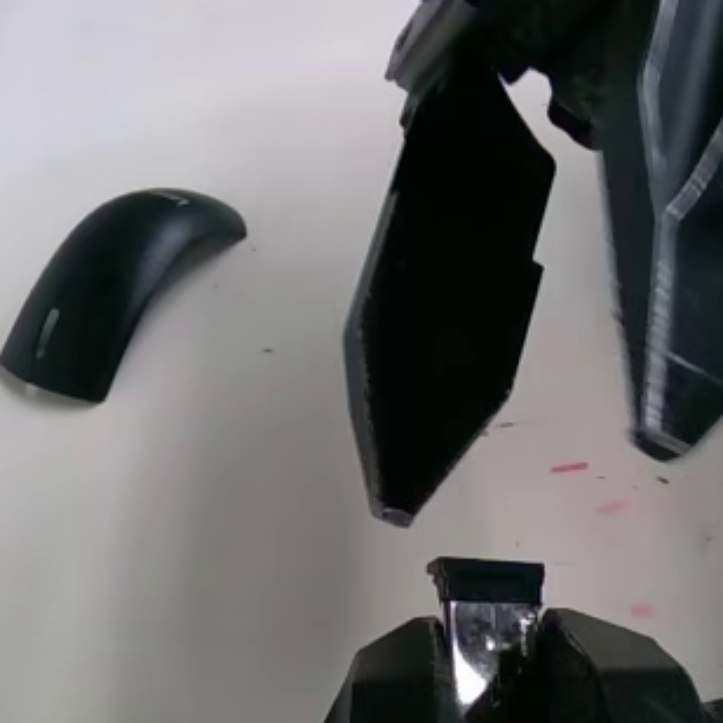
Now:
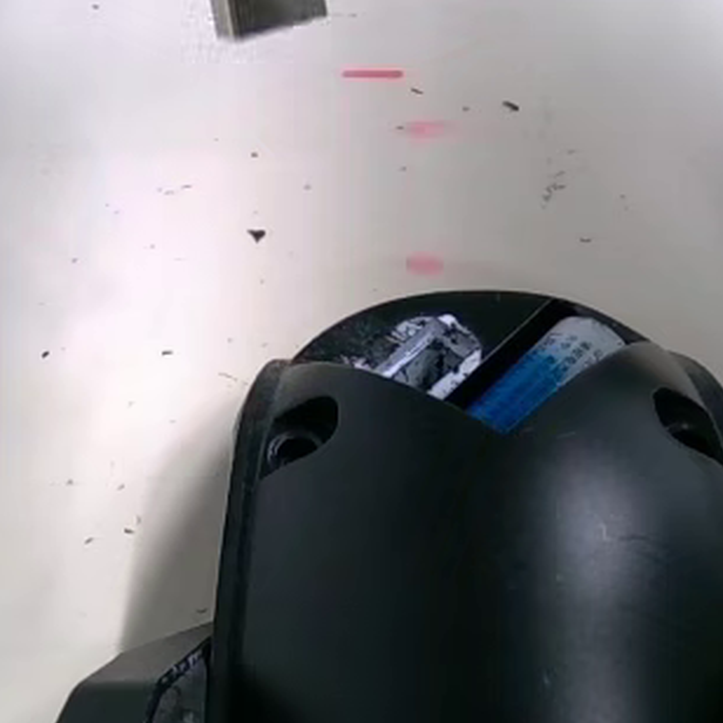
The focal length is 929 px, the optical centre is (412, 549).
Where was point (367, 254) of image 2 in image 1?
[607, 607]
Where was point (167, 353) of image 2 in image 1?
hidden
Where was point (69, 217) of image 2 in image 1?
hidden
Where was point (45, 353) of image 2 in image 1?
hidden
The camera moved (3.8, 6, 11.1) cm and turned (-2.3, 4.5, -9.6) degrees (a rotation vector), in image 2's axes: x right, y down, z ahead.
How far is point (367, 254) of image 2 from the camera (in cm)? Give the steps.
In image 1: (607, 607)
Lens distortion: small
Without the rotation = (607, 607) rotated by (2.3, -4.5, 9.6) degrees = (523, 594)
Parallax in y = 594 - 254 = 340 px
Pixels from centre = 594 - 549 = 45 px
Depth = (focal length × move down - pixels from centre × move ahead) / parallax = (929 × 6 - 45 × 11.1) / 340 = (5574 - 499.5) / 340 = 5074.5 / 340 = 14.9 cm
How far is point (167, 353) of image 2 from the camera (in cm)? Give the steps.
In image 1: hidden, so can't triangulate
Depth by eye ≈ 13.7 cm
